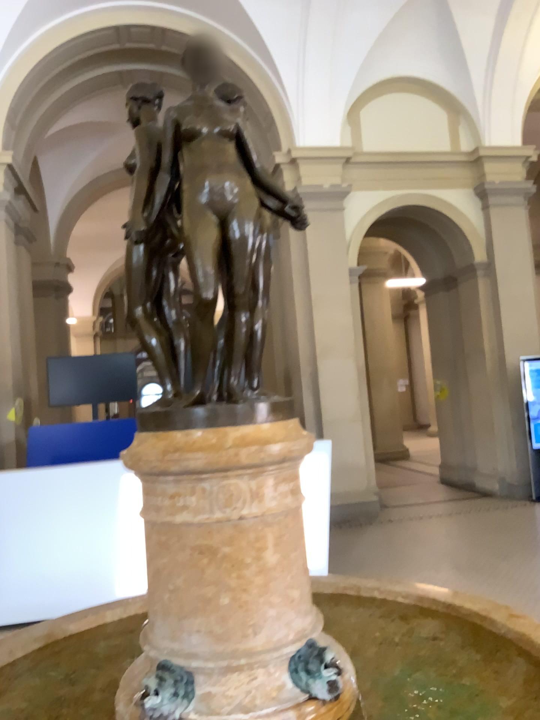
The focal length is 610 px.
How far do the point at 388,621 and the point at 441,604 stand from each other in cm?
20

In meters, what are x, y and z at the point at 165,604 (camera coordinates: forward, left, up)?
(1.51, 0.26, -0.62)

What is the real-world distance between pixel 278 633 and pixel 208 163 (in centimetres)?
119

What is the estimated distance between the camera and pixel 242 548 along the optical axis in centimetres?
149

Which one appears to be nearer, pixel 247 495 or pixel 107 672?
pixel 247 495

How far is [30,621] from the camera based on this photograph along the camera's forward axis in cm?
227

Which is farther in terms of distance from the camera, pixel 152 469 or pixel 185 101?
pixel 185 101

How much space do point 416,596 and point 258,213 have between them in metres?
1.53

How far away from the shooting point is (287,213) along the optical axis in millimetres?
1717

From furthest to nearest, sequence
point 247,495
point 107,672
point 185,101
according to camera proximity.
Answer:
point 107,672
point 185,101
point 247,495

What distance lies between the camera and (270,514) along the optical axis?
152 centimetres

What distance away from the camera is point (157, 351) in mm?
1713

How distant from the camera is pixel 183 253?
5.04 ft

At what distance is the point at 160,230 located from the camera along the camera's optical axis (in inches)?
66.5

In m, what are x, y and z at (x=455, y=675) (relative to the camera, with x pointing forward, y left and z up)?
(1.81, -0.55, -0.95)

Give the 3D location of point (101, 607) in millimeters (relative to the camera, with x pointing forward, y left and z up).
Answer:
(2391, 670, -984)

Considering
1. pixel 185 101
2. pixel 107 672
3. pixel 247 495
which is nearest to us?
pixel 247 495

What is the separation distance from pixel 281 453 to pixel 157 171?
836mm

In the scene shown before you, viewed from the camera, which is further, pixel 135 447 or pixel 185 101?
pixel 185 101

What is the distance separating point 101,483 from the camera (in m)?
4.68

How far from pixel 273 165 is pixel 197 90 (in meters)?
0.29

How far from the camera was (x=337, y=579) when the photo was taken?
8.07ft

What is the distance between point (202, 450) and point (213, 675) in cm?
53
